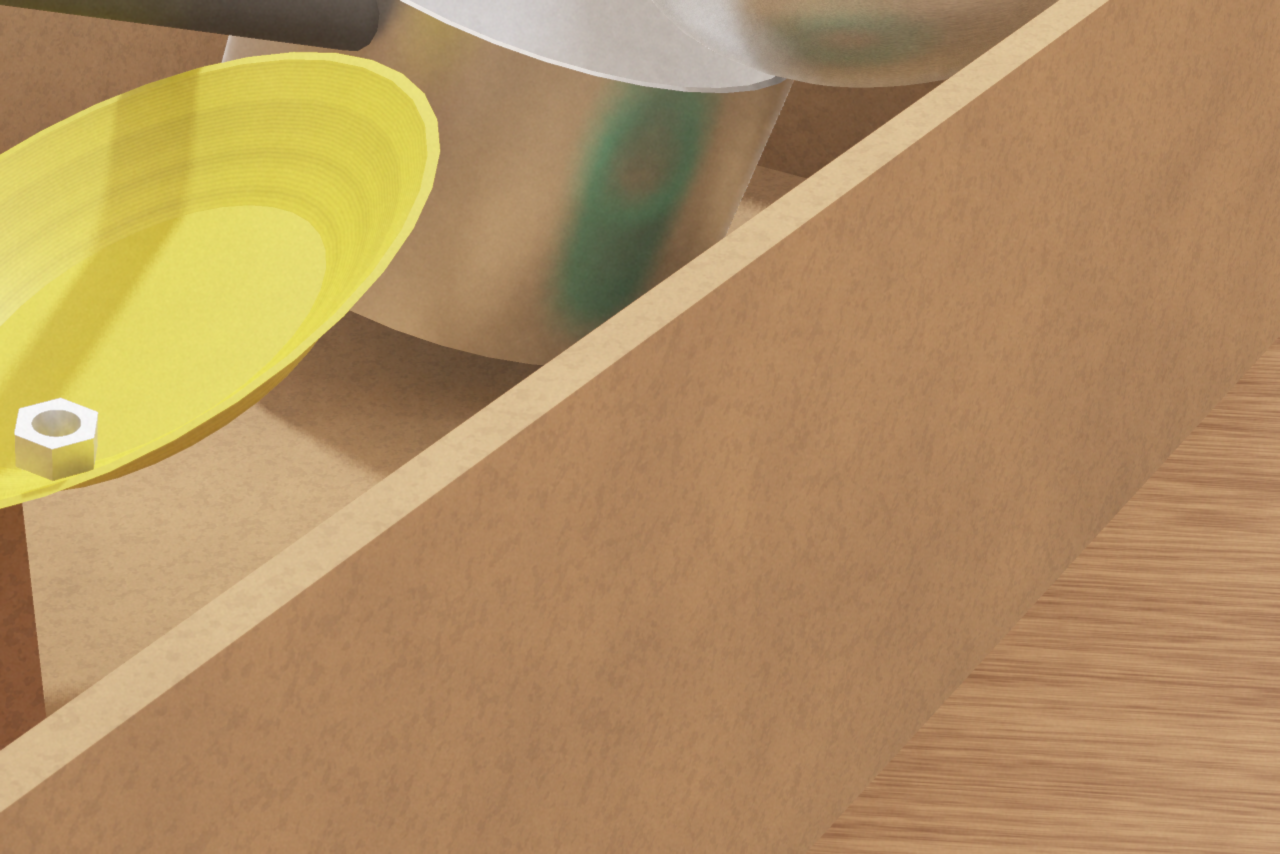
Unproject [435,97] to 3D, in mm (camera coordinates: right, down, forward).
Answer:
(-57, -92, 760)

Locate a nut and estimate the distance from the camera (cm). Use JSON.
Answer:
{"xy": [56, 439], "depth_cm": 55.9}

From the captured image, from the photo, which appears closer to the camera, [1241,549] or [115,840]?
[115,840]

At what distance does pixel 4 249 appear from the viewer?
2.216 feet

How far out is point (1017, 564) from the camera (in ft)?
2.339

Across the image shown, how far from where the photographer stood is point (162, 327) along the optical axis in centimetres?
63.1

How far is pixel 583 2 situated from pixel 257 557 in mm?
261

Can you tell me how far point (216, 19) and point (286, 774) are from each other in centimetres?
31.9

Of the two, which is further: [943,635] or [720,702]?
[943,635]

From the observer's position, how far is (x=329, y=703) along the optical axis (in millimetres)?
438

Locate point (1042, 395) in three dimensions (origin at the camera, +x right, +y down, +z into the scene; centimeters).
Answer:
(10.3, -0.8, 69.3)

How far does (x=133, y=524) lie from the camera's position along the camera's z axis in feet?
2.482

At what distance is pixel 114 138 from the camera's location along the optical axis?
68.6cm

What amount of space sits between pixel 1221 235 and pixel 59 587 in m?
0.345

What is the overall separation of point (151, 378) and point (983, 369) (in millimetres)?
197

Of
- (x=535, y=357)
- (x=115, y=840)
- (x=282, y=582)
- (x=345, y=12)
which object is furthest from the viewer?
(x=535, y=357)

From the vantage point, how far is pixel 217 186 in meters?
0.670

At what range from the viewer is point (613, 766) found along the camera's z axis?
0.536 m
